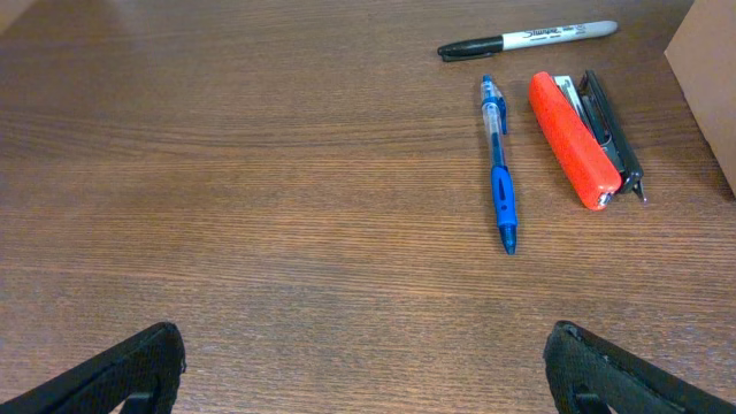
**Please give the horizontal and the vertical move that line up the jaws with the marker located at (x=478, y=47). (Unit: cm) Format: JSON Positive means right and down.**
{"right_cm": 8.7, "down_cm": -5.6}

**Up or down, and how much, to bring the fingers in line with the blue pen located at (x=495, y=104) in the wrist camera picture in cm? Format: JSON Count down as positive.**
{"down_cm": -2.3}

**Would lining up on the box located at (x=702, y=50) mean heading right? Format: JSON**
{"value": true}

